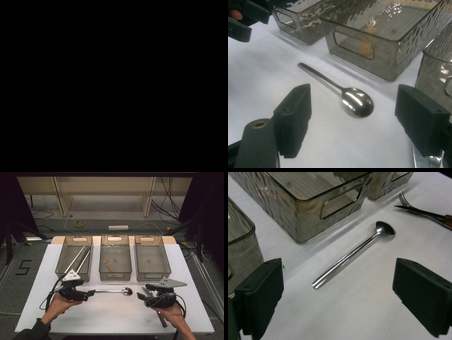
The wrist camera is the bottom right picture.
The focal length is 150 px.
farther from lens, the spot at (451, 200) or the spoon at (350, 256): The spot at (451, 200)
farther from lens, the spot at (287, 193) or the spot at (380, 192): The spot at (380, 192)
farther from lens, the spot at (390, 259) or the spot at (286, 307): The spot at (390, 259)
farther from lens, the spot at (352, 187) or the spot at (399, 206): The spot at (399, 206)
